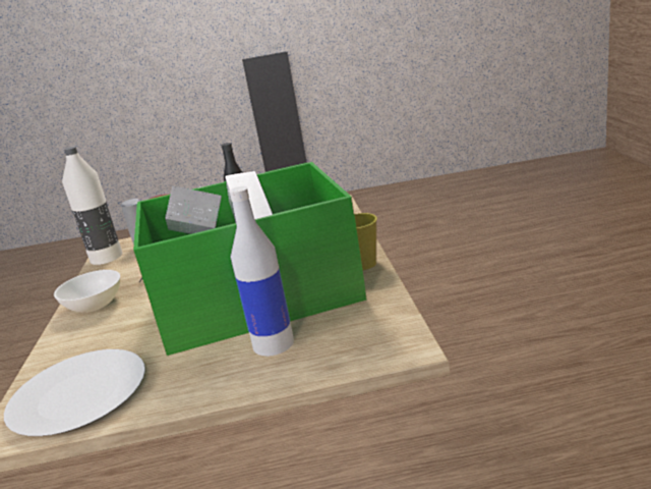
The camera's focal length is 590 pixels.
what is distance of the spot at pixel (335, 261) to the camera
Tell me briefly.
Roughly 1124 mm from the viewpoint.

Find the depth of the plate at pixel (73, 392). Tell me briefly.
1028 mm or so.

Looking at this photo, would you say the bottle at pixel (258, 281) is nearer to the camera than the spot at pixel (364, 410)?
Yes.

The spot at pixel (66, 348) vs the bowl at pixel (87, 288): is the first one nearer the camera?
Yes.

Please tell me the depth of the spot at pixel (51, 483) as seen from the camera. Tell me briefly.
I'd estimate 2206 mm.

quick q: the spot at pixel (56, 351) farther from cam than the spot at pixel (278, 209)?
No.

